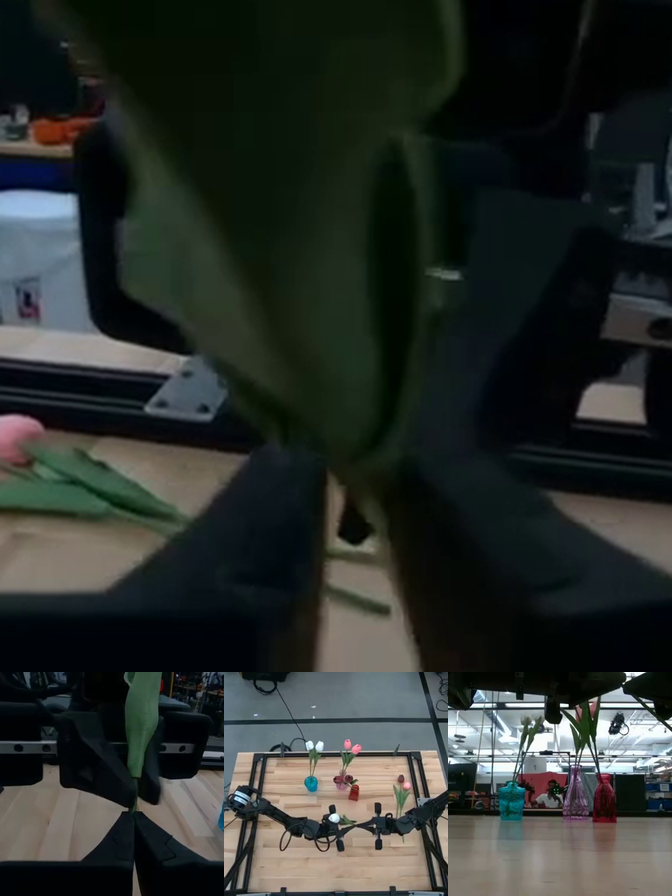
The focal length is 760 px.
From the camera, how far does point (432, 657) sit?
8.6 centimetres

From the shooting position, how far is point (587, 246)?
0.526ft

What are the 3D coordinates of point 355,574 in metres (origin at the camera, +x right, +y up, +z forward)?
(0.010, -0.126, 0.401)

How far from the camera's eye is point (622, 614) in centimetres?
4.8

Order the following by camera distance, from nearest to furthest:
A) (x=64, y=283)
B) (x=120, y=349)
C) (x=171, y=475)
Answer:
(x=171, y=475) → (x=120, y=349) → (x=64, y=283)

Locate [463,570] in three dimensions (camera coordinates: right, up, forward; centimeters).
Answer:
(1.2, -2.3, 7.4)

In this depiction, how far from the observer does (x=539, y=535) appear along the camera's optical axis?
0.228ft

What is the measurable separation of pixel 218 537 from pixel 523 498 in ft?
0.103

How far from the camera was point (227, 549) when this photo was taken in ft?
0.213

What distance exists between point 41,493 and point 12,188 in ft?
8.180

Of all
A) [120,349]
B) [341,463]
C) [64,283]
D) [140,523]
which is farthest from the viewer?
[64,283]

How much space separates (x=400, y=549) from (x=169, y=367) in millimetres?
535

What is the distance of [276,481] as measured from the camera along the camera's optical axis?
8.0 cm

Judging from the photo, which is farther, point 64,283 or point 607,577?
point 64,283

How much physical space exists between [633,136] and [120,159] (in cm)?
273.1

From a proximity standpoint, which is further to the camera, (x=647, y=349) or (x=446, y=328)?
(x=647, y=349)

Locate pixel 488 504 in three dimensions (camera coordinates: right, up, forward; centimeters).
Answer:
(1.5, -1.7, 7.6)

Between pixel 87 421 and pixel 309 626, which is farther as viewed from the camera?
pixel 87 421

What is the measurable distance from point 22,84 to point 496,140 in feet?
13.015

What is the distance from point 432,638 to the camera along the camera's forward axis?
0.085 m

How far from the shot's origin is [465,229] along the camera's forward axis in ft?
0.566

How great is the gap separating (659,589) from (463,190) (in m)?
0.129

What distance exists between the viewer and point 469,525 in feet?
0.236
